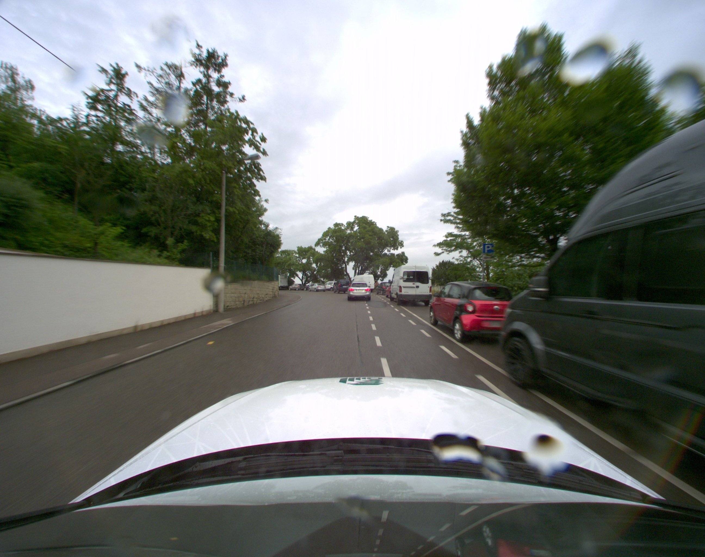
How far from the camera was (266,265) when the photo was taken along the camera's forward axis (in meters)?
26.2

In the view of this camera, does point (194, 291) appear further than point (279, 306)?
No

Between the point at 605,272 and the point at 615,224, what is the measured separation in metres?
0.49

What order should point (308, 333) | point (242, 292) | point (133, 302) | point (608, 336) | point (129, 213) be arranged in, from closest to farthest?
point (608, 336) < point (308, 333) < point (133, 302) < point (129, 213) < point (242, 292)

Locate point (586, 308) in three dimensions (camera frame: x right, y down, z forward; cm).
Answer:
(246, 33, 284)

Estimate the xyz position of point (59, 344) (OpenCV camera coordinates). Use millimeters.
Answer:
(-7496, 1677, 6649)

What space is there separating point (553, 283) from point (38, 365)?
30.4 feet

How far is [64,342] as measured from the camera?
6.72 metres

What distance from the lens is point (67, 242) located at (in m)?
10.0

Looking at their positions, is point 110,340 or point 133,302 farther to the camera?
point 133,302

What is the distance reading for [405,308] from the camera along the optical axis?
14.0 metres

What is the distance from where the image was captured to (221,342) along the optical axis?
7213 millimetres

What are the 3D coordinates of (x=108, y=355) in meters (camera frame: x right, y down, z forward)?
(-5.60, 1.73, 5.92)

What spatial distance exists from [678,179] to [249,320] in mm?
12034

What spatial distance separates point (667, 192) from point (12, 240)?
14949 mm

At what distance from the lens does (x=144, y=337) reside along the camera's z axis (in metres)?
7.84

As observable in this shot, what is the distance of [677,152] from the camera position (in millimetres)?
2232

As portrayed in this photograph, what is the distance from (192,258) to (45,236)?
6.19 metres

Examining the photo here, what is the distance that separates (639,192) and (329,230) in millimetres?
48674

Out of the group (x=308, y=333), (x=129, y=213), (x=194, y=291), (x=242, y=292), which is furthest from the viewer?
(x=242, y=292)

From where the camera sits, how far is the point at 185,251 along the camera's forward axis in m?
14.9

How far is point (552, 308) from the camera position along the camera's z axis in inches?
132

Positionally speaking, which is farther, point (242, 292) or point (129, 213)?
point (242, 292)
